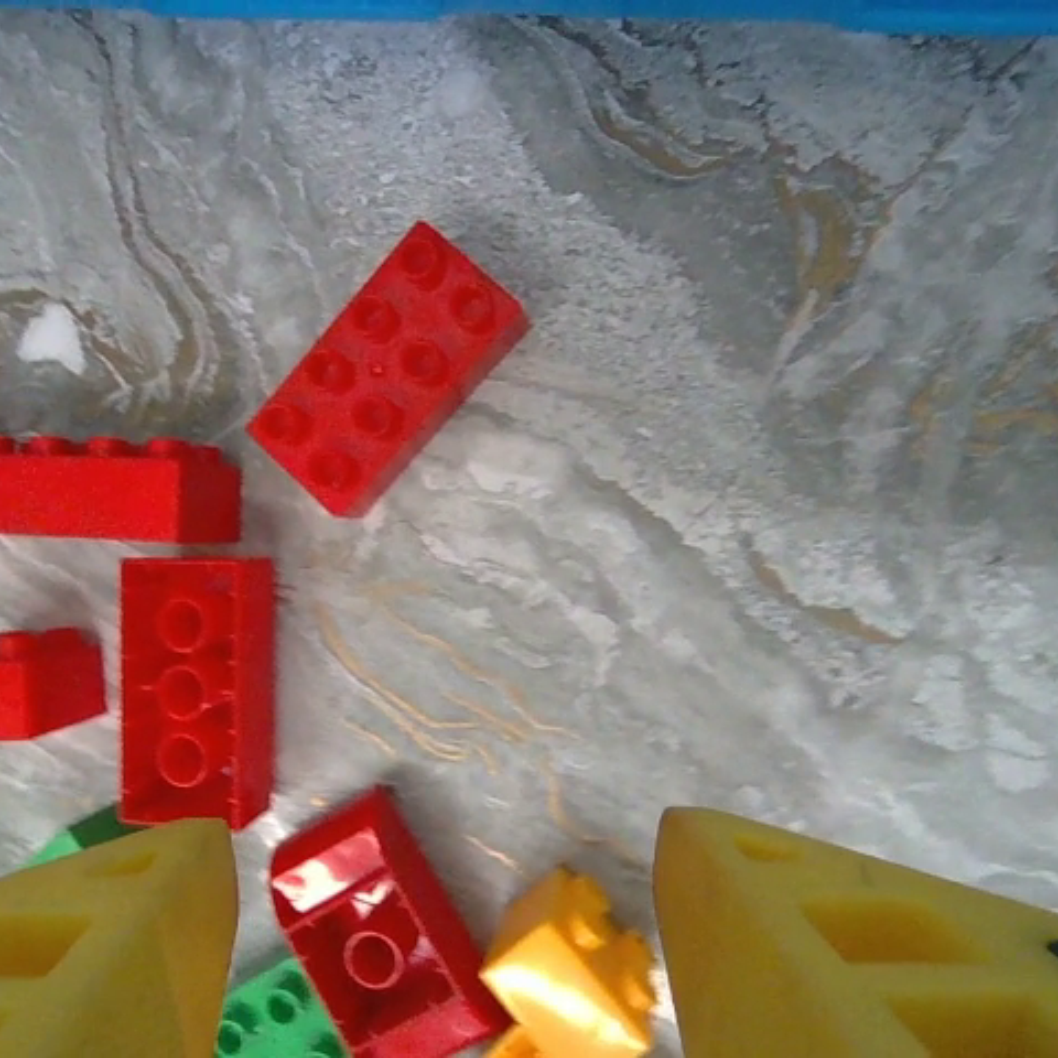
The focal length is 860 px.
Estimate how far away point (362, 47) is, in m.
0.216
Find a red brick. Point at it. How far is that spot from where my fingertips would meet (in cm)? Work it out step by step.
Where the fingertips would meet: pixel (446, 855), depth ≈ 9.3 cm
Red brick: pixel (380, 940), depth ≈ 19.7 cm
Ahead = object depth − fingertip depth = 19.7 − 9.3 = 10.4 cm
Right of the fingertips ≈ -1.4 cm
Down from the fingertips ≈ 5.9 cm
Straight-line distance = √(ahead² + right² + down²) = √(10.4² + (-1.4)² + 5.9²) = 12.0 cm
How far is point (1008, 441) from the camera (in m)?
0.182
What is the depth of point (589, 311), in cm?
20.3
